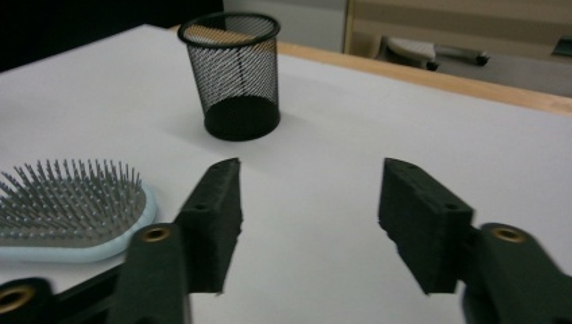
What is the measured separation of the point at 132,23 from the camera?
1.358 metres

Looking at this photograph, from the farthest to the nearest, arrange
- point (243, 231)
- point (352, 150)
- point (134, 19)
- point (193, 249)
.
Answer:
point (134, 19) → point (352, 150) → point (243, 231) → point (193, 249)

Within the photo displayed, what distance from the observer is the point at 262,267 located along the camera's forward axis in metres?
0.189

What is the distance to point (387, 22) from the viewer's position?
130.2 centimetres

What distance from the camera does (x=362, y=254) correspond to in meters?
0.194

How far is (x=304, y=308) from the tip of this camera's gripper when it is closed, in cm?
9.6

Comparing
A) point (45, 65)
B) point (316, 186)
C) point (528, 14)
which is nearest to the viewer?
point (316, 186)

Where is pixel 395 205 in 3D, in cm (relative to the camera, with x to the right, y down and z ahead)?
(3.5, 1.4, 9.4)

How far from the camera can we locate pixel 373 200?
229 millimetres

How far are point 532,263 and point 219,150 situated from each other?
0.822ft

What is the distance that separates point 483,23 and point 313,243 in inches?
52.20

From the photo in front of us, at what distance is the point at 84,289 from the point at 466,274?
91 mm

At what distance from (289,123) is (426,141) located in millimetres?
138

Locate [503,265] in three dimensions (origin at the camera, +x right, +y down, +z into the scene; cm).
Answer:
(4.5, 2.1, 6.0)

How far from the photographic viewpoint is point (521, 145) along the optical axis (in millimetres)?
274

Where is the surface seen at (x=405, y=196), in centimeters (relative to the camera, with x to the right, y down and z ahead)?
(3.6, 1.0, 8.8)

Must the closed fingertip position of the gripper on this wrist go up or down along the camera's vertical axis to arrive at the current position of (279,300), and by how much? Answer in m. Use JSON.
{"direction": "down", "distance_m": 0.075}

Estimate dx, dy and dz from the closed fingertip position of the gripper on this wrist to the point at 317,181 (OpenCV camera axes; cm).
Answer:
(1.8, 1.0, 13.4)

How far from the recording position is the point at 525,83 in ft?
5.184

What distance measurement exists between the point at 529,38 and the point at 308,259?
135.9 centimetres

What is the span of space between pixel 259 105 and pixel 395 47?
1.791 metres

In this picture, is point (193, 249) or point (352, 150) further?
point (352, 150)

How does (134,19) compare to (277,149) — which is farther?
(134,19)

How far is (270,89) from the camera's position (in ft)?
0.901

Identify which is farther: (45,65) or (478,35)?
(478,35)

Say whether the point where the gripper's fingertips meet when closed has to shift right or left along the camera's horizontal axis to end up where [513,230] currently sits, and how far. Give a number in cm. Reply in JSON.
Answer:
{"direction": "right", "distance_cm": 4.7}

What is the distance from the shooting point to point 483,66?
173.8 centimetres
